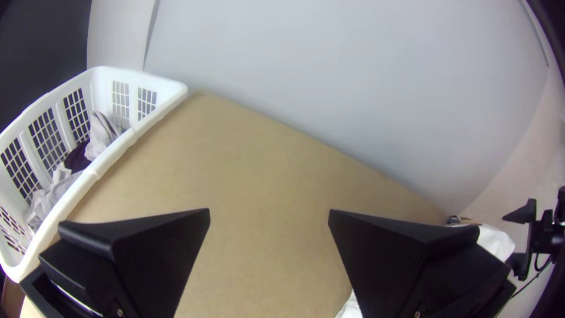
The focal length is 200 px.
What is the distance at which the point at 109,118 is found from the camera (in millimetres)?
518

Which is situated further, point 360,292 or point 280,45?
point 280,45

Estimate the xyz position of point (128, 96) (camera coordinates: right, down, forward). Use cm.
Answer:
(-41.7, -19.9, 48.0)

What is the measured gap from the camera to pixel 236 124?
1.498 feet

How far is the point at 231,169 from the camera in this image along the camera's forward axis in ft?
1.15

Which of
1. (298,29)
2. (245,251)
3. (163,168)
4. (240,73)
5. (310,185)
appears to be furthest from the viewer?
(240,73)

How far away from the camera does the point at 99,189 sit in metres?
0.22

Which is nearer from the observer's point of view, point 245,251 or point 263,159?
point 245,251

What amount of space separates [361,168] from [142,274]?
57.1 cm

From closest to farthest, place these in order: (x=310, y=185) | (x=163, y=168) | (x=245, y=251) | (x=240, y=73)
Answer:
(x=245, y=251)
(x=163, y=168)
(x=310, y=185)
(x=240, y=73)

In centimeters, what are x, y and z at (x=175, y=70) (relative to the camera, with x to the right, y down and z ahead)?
(-36.4, -36.2, 68.3)

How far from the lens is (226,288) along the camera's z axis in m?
0.21

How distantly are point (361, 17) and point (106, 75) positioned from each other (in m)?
0.80

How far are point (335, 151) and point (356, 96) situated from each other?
22.4cm

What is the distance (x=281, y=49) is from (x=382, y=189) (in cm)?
51.8

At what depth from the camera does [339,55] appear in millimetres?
540

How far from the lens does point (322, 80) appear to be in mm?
604

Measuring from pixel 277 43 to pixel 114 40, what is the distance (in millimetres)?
799

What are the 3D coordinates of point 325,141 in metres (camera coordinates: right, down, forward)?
(0.213, -0.081, 0.732)

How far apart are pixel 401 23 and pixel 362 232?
683 millimetres

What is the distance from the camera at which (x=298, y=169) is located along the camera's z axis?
42.2 centimetres

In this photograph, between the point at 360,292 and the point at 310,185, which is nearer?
the point at 360,292

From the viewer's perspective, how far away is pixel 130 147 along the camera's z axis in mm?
295
